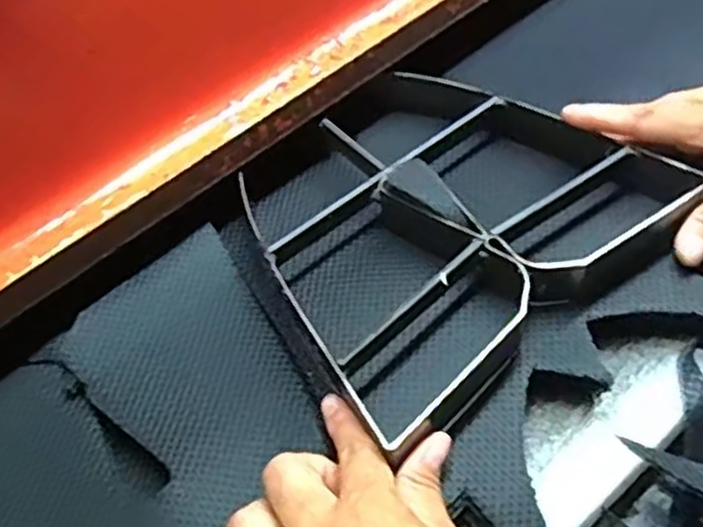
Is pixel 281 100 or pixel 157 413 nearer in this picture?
pixel 157 413

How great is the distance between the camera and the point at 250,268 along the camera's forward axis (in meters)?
0.440

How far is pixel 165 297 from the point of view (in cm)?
43.4

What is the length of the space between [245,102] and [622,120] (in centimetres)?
21.7

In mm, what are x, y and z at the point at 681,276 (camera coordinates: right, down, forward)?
(178, 7, 400)

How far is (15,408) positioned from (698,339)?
36.7 centimetres

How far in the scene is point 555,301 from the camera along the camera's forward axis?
39.7 centimetres

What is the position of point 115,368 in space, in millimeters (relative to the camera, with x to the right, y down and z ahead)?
(-130, 58, 406)

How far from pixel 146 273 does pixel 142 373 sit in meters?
0.066

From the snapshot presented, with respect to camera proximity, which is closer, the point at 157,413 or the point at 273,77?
the point at 157,413

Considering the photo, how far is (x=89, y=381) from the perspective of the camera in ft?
1.317

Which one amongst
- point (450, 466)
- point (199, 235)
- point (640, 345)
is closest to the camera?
point (450, 466)

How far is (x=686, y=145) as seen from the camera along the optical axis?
0.409 meters

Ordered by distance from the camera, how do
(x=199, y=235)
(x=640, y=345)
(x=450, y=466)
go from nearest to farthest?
1. (x=450, y=466)
2. (x=640, y=345)
3. (x=199, y=235)

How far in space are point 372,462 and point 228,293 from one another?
0.153 metres

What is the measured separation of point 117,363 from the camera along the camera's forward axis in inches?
16.09

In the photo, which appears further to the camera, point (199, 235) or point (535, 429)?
point (199, 235)

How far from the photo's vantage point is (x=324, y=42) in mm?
459

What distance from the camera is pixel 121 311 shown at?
1.408 ft

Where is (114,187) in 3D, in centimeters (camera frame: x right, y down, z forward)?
(-13.0, -4.2, 40.5)

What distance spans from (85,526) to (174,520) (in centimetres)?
4.4

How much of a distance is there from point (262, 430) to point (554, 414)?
6.04 inches

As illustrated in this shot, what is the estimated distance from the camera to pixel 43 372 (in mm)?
409
